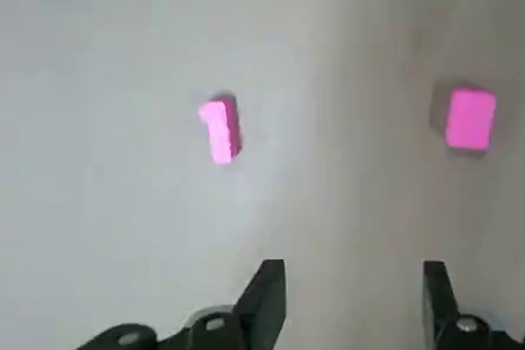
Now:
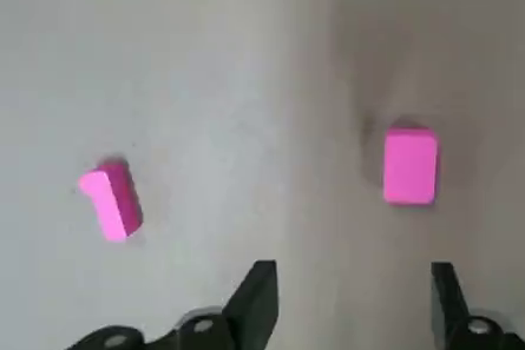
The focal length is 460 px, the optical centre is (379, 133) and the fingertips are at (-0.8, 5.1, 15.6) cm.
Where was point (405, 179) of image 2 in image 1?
[464, 129]
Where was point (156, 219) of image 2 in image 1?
[253, 148]
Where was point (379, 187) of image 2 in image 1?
[441, 135]
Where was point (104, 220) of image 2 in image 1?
[213, 144]
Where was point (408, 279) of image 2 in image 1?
[456, 227]
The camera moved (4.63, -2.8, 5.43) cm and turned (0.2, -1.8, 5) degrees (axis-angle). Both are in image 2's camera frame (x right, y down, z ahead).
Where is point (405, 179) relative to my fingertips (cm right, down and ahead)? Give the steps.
Same point in image 1: (464, 129)
Lens distortion: small
With the camera's turn undone = (464, 129) rotated by (-0.2, 1.8, -5) degrees = (478, 123)
Parallax in x = 478 - 405 = 73 px
Pixels from centre = 478 - 379 = 99 px
Depth = (focal length * move right - pixels from centre * move ahead) / parallax = (460 * 4.63 - 99 * 5.43) / 73 = (2129.8 - 537.57) / 73 = 1592.23 / 73 = 21.8 cm
Right of the camera = (x - centre x) * depth / focal length = (405 - 379) * 21.8 / 460 = 1.2 cm
Down from the camera = (y - centre y) * depth / focal length = (179 - 133) * 21.8 / 460 = 2.2 cm
From the fingertips = (right, down, depth) - fingertips = (1.2, 2.2, 21.8) - (-0.8, 5.1, 15.6) = (2.0, -2.9, 6.2) cm
Between the fingers? no
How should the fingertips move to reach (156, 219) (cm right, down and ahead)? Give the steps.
Same point in image 1: (253, 148)
Lens distortion: small
With the camera's turn undone = (253, 148) rotated by (-0.2, 1.8, -5) degrees = (270, 160)
Parallax in x = 270 - 156 = 114 px
Pixels from centre = 270 - 379 = -109 px
Depth = (focal length * move right - pixels from centre * move ahead) / parallax = (460 * 4.63 - (-109) * 5.43) / 114 = (2129.8 - (-591.87)) / 114 = 2721.67 / 114 = 23.9 cm
Right of the camera = (x - centre x) * depth / focal length = (156 - 379) * 23.9 / 460 = -11.6 cm
Down from the camera = (y - centre y) * depth / focal length = (219 - 133) * 23.9 / 460 = 4.5 cm
From the fingertips = (right, down, depth) - fingertips = (-11.6, 4.5, 23.9) - (-0.8, 5.1, 15.6) = (-10.8, -0.6, 8.3) cm
Between the fingers? no
